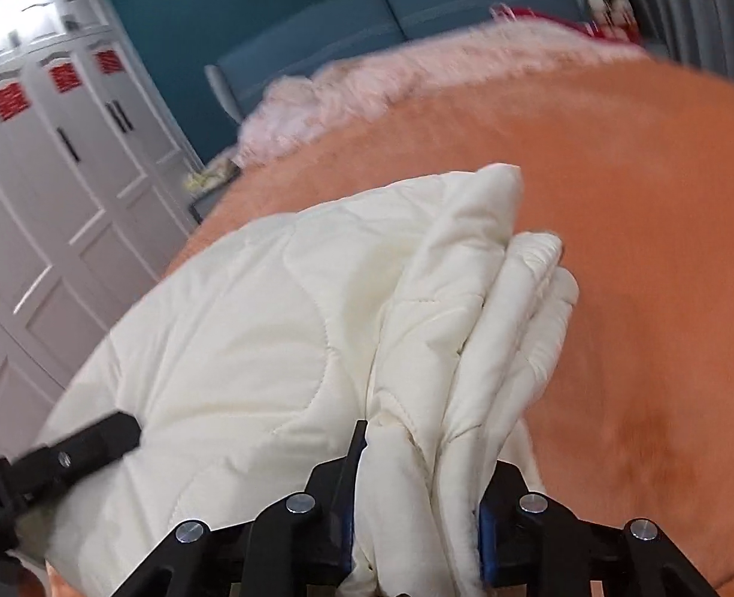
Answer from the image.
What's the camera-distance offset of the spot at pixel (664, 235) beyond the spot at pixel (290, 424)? Just about 6.2 inches.
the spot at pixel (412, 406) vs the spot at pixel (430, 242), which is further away The spot at pixel (430, 242), by depth.
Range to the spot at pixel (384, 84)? Looks like 48.0 inches.
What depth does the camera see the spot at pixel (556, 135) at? I'd estimate 21.2 inches.
